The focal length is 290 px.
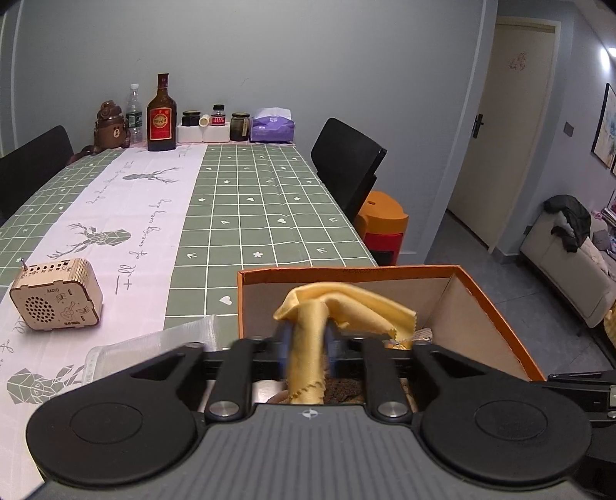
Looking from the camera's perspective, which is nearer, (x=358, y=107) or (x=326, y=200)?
(x=326, y=200)

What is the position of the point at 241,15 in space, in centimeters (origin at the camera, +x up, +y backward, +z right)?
(83.3, -71.1, -23.4)

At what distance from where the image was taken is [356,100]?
3.308ft

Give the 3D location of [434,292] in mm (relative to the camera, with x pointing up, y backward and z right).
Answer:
(-37, -275, 129)

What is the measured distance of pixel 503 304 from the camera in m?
1.595

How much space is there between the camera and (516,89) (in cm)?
162.5

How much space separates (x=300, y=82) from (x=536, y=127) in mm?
1911

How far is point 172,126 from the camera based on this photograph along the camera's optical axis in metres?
0.759

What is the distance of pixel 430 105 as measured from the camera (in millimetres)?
1074

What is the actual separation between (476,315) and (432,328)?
7.2 centimetres

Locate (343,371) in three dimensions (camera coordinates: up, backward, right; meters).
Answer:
(-0.041, -0.095, 0.012)

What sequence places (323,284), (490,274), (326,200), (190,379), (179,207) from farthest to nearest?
(490,274) → (326,200) → (179,207) → (323,284) → (190,379)

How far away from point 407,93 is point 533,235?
5.615 ft

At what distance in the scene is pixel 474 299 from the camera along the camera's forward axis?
24.0 cm

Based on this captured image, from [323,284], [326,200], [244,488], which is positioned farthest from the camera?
[326,200]

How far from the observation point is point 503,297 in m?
1.656

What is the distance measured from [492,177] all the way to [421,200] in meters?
1.295

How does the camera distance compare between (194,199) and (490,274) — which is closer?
(194,199)

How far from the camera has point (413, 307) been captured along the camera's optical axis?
0.282m

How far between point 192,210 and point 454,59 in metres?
1.256

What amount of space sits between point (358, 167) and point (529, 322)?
1.727 meters

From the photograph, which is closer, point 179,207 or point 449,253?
point 179,207

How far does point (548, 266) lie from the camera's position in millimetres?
1681
